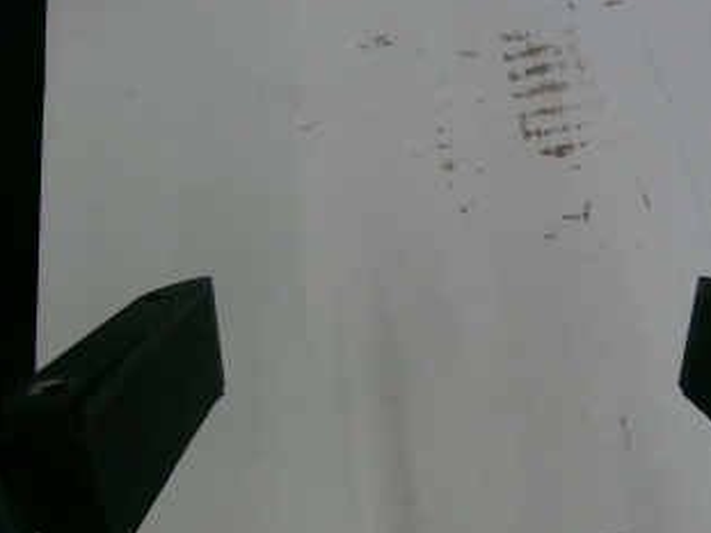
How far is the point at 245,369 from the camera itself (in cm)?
21.3

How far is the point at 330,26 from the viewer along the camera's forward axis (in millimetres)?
252

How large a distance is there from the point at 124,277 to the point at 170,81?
9.8 cm

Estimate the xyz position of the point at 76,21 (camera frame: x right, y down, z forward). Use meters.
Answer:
(-0.137, -0.121, 0.260)

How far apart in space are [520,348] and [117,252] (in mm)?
180

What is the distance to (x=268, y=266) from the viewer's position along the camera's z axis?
223mm

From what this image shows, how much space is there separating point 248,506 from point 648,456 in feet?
0.54

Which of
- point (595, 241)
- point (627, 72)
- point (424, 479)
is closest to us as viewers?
point (424, 479)

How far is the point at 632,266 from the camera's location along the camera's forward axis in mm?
214

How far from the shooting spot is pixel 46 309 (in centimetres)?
22.4

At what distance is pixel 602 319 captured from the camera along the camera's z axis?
208mm

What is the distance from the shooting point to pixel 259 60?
0.25 meters

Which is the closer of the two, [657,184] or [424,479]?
[424,479]

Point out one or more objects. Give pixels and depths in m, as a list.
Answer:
- white sheet [403, 337]: 0.212 m

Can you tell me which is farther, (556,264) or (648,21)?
(648,21)

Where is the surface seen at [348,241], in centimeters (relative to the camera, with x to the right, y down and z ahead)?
(-0.2, -1.1, 22.4)

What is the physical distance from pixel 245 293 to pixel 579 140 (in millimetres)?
171

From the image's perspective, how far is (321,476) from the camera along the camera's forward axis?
200 mm
